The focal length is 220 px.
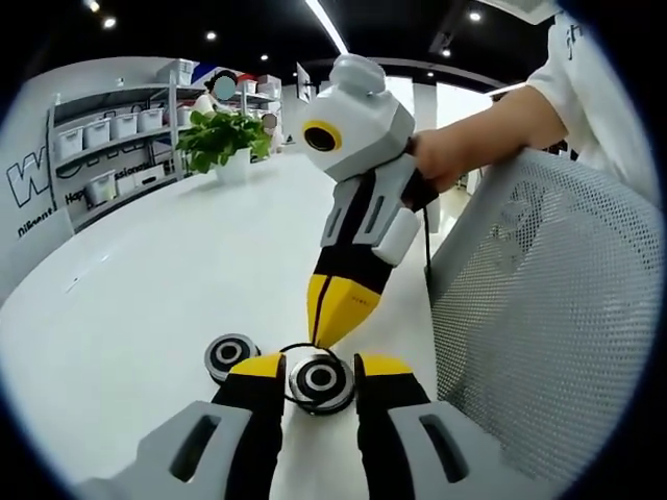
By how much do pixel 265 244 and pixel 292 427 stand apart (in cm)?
25.1

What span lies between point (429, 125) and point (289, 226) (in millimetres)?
5766

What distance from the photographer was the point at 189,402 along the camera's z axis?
0.11 meters

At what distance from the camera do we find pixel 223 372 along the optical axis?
4.72 inches

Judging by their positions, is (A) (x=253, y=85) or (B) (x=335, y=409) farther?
(A) (x=253, y=85)

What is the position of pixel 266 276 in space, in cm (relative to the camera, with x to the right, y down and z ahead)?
(-7.2, 2.6, 24.6)

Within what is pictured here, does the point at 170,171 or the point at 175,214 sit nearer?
the point at 175,214

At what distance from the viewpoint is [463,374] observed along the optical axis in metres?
0.13

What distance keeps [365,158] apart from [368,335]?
13.9 cm

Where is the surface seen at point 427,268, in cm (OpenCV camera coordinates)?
(11.9, 1.7, 24.7)

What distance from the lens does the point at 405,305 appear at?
0.20 metres

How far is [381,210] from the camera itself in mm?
128

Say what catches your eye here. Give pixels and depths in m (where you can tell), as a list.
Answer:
- thin black rubber ring (299, 349)
- metal wheel (321, 382): 0.119 m

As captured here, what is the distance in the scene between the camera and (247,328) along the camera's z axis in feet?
0.59

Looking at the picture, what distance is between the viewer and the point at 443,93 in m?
3.87

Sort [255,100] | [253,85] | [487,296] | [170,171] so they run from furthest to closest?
[255,100]
[253,85]
[170,171]
[487,296]

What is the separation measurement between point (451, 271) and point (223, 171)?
77.2 centimetres

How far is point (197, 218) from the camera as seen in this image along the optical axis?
0.43m
